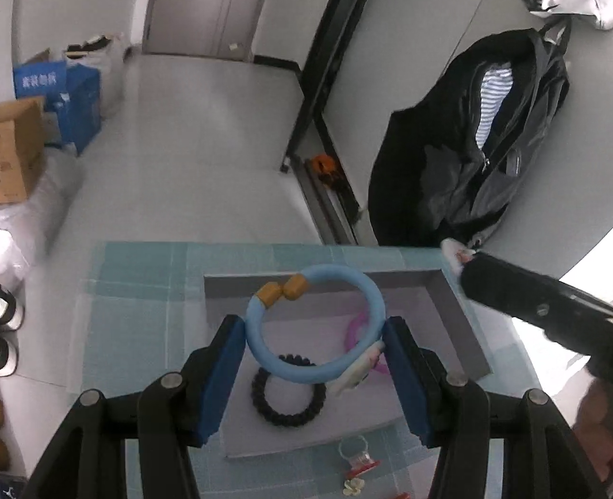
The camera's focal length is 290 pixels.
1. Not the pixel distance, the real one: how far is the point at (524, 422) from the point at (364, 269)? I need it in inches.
About 9.0 in.
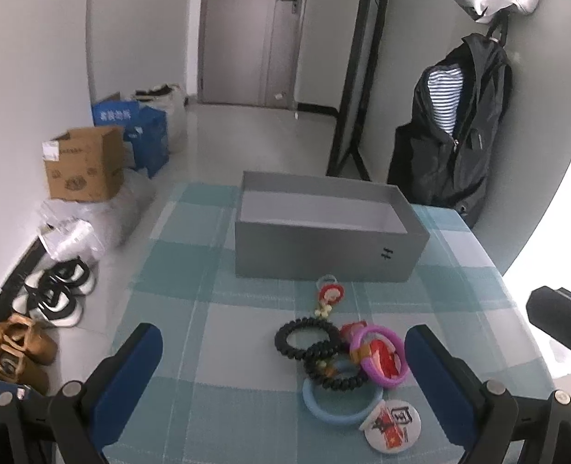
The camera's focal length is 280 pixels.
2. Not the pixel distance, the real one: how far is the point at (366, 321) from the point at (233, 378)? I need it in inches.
About 4.9 in.
